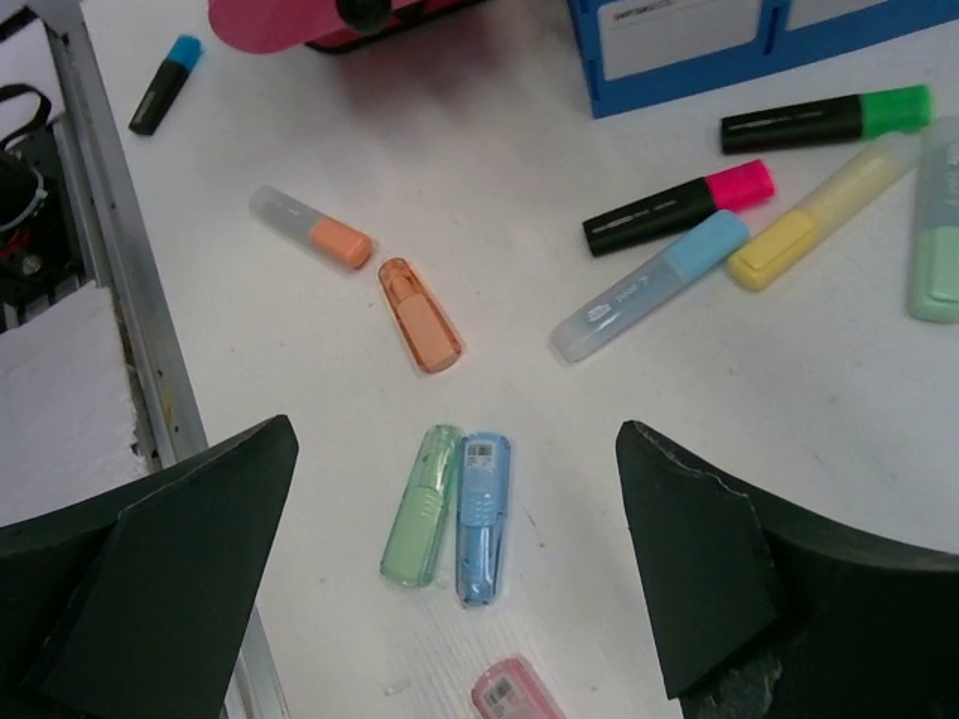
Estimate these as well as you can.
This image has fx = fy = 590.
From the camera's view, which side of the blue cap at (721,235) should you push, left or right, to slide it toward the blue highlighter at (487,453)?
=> Right
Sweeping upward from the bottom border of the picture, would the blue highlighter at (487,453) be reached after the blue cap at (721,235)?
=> No
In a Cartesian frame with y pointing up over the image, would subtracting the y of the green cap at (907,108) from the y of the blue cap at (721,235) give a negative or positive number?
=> Negative
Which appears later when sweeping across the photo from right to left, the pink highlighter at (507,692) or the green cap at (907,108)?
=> The pink highlighter
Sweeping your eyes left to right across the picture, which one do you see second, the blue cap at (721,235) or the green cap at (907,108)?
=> The green cap
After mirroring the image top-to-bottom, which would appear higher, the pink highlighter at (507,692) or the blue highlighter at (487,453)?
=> The pink highlighter
